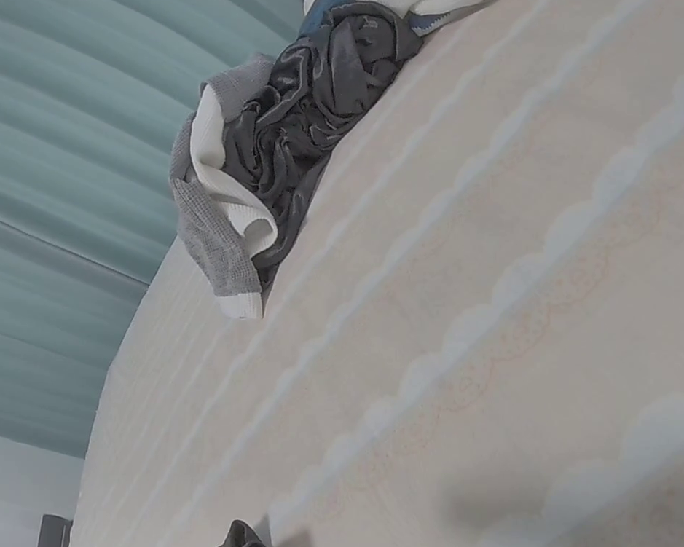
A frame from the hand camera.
Range to pixel [383, 201]? Tell me briefly.
Approximately 255 millimeters.
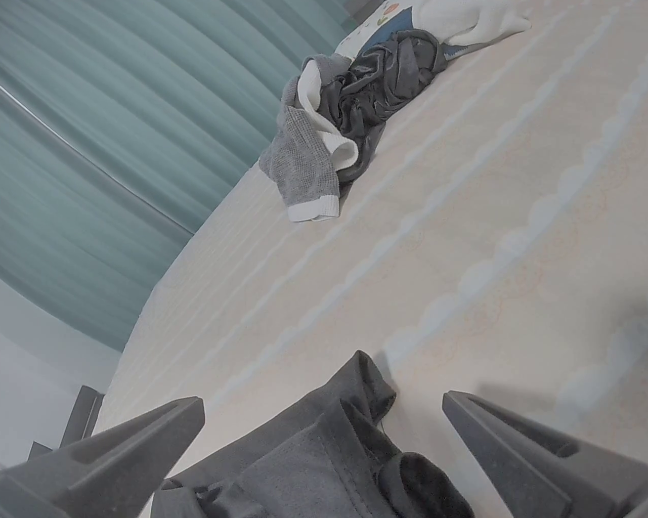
Range to pixel [74, 232]? Tell me briefly.
Approximately 1389 millimeters.
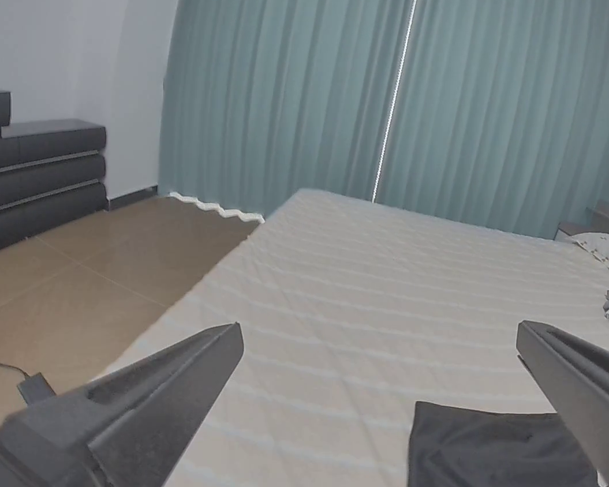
Range to pixel [366, 65]? Tell me briefly.
Approximately 1544 millimeters.
